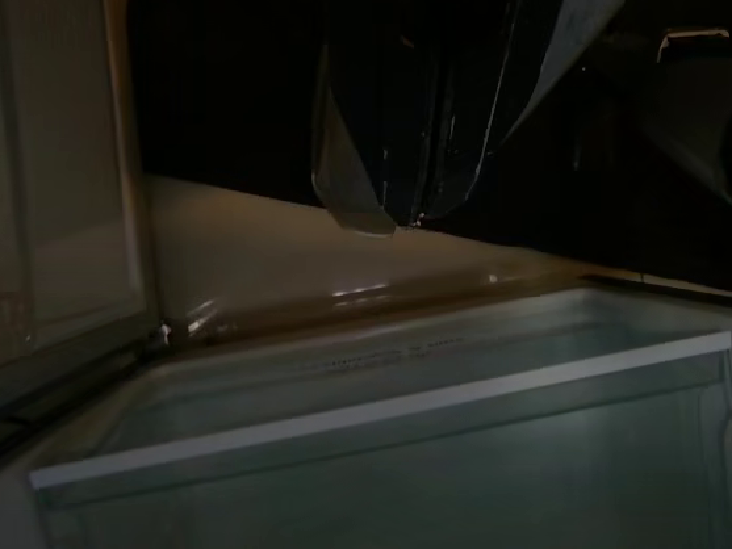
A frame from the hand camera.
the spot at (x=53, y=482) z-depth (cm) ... 32.3
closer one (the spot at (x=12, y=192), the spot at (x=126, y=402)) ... spot at (x=12, y=192)
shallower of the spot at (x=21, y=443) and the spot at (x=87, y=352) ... spot at (x=21, y=443)
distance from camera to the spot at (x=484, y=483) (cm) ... 36.6
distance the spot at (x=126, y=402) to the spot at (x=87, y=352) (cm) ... 6.3
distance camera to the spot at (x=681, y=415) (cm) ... 35.5
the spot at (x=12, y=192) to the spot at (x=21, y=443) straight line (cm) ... 15.5
